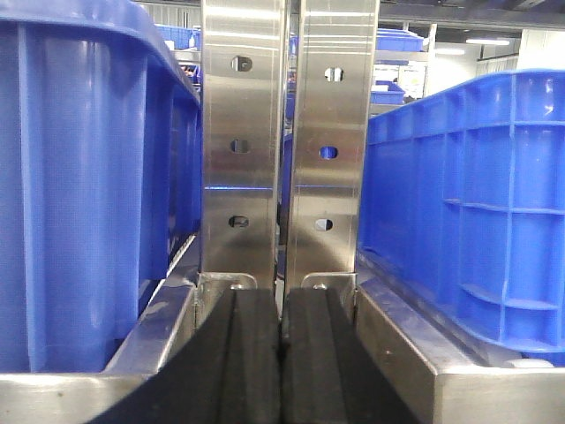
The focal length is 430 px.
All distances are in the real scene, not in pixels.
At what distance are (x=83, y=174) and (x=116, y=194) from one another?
0.95 inches

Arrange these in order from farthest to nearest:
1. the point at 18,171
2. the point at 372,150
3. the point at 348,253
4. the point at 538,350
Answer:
the point at 372,150 → the point at 348,253 → the point at 538,350 → the point at 18,171

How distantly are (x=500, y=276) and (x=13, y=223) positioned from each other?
10.26 inches

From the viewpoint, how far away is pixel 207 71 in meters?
0.261

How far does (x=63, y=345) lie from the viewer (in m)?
0.201

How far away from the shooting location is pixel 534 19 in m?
1.183

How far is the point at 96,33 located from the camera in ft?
0.591

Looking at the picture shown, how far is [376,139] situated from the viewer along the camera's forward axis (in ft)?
1.622

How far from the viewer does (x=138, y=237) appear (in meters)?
0.223

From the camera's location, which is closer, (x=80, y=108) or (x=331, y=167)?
(x=80, y=108)

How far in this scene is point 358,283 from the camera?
322 mm

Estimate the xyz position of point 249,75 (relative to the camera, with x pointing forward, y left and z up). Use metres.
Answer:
(0.261, 0.013, 0.070)

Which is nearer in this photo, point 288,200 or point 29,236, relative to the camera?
point 29,236

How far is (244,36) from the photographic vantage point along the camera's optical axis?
0.256m

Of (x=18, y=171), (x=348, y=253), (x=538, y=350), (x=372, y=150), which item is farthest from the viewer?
(x=372, y=150)

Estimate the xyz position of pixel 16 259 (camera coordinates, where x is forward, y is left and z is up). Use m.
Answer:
(0.188, 0.108, -0.028)

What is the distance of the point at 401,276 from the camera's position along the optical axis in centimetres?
38.6

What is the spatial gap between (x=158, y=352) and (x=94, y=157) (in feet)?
0.299

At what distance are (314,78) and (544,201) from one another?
0.507 ft

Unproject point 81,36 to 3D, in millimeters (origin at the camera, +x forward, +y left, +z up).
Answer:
(177, 76, 63)

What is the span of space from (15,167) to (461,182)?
0.266 m

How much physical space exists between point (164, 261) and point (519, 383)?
0.223 meters

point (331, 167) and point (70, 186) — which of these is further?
point (331, 167)
